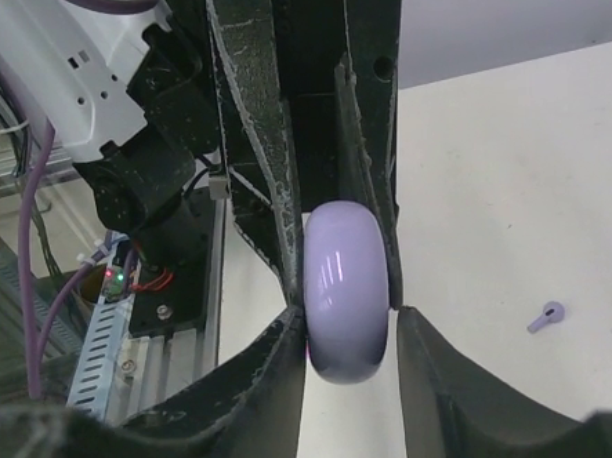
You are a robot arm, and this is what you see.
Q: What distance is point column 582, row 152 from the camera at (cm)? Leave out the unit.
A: 52.6
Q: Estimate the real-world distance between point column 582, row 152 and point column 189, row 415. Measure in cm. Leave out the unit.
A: 55.0
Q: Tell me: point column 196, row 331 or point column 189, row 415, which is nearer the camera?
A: point column 189, row 415
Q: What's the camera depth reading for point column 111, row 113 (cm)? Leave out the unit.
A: 43.4
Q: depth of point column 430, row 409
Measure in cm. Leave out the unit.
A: 8.1
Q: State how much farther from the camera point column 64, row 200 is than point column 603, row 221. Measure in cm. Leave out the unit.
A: 32.0
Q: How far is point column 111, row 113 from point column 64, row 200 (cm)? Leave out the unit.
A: 38.9
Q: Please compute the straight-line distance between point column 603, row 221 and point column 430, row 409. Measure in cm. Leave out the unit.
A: 44.6
